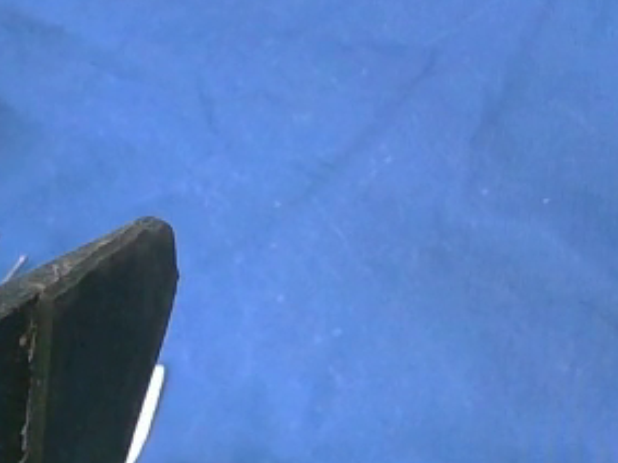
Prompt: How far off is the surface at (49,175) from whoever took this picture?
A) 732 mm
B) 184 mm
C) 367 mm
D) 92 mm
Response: C

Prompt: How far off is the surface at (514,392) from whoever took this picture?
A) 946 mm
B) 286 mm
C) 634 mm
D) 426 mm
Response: B

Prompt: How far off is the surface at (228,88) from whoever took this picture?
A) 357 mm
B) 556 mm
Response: A

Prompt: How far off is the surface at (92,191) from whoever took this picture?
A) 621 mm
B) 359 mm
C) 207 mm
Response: B

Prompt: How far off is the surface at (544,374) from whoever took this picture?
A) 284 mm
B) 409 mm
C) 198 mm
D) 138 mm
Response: A

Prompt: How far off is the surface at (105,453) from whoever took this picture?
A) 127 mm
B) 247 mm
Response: A

